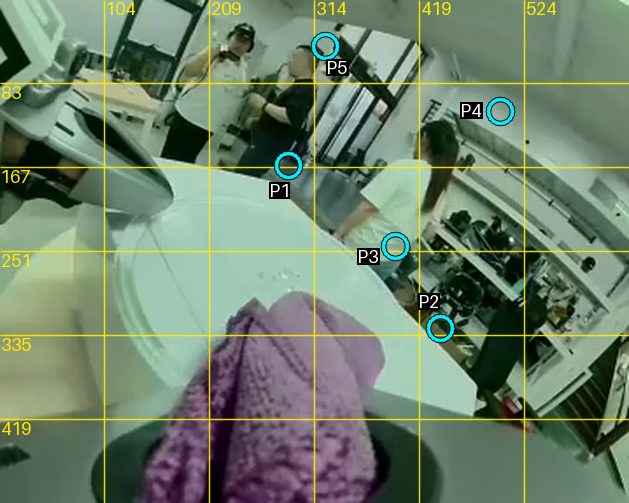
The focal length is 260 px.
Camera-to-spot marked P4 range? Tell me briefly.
Close to 5.7 m.
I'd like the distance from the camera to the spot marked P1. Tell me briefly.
Depth: 4.8 m.
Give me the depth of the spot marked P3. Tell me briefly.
I'd say 1.3 m.
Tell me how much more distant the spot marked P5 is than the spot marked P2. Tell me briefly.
I'd say 2.3 m.
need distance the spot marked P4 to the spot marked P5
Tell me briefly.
About 4.8 m, straight-line.
